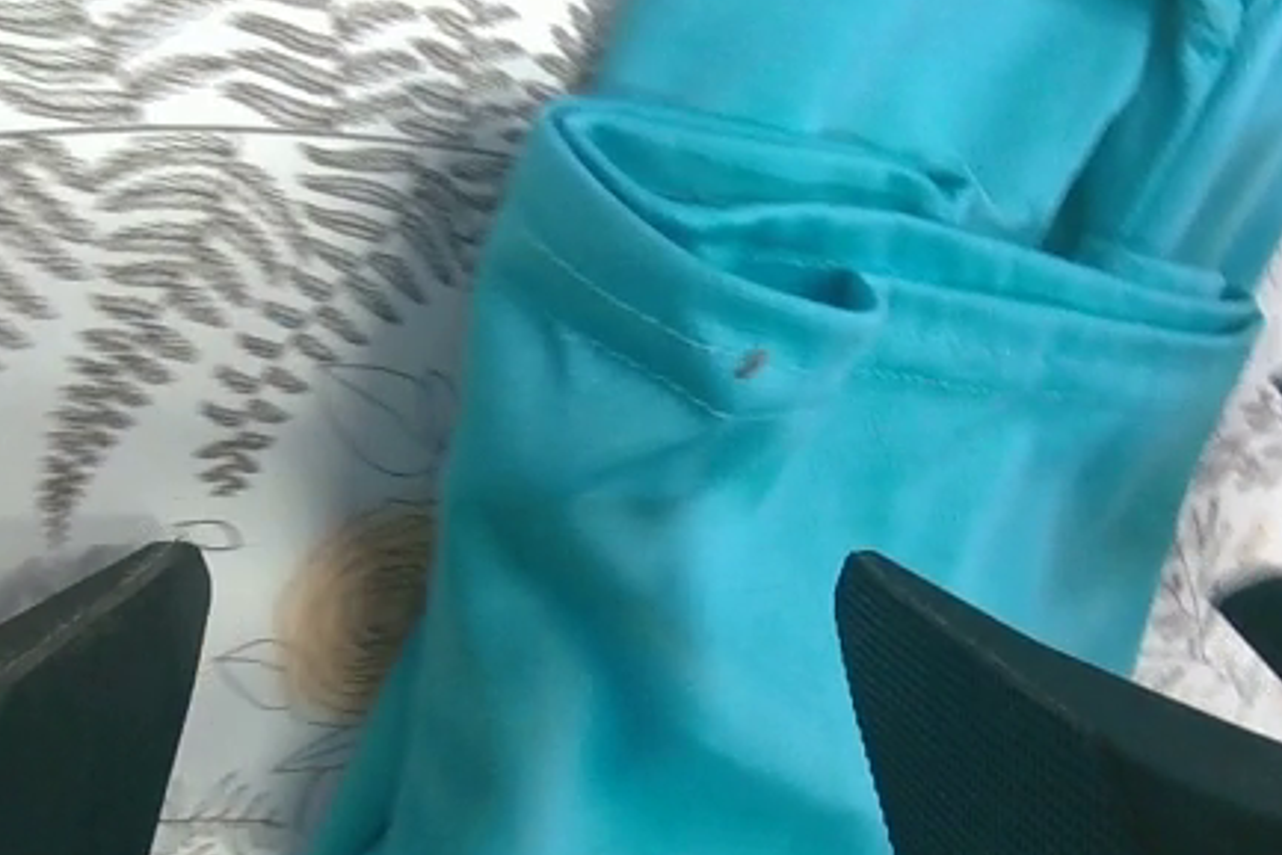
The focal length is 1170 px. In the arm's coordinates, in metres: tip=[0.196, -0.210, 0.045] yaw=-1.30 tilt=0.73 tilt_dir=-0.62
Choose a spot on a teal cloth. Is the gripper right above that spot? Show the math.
Teal cloth: pixel (889, 241)
Spot straight below the gripper: (456, 533)
Error right in the picture: about 0.069 m
Error up in the picture: about 0.033 m
Picture right, in the arm's axes = (cos(yaw), sin(yaw)) = (cos(-1.30), sin(-1.30)) = (0.267, -0.964)
Picture up, in the arm's axes = (-sin(yaw), cos(yaw)) = (0.964, 0.267)
Move = error right * picture right + error up * picture up = 0.069 * (0.267, -0.964) + 0.033 * (0.964, 0.267) = (0.050, -0.058) m
Target = tip + move = (0.196, -0.210) + (0.050, -0.058) = (0.246, -0.268) m
Distance to move = sqrt(0.050^2 + (-0.058)^2) = 0.077 m
Lined up (within 0.02 m)? 0.077 >= 0.02, so no
